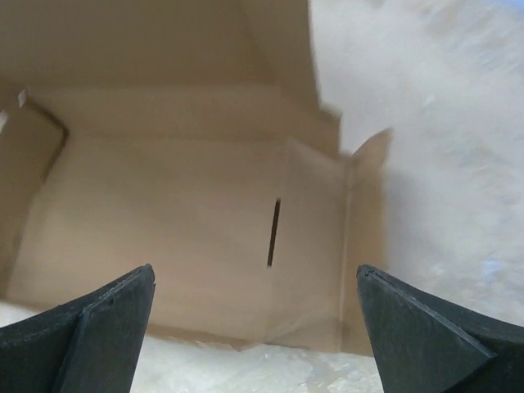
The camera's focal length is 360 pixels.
### my fingertips and the brown cardboard box at pixel column 194, row 180, less than 54 centimeters apart? Yes or no?
Yes

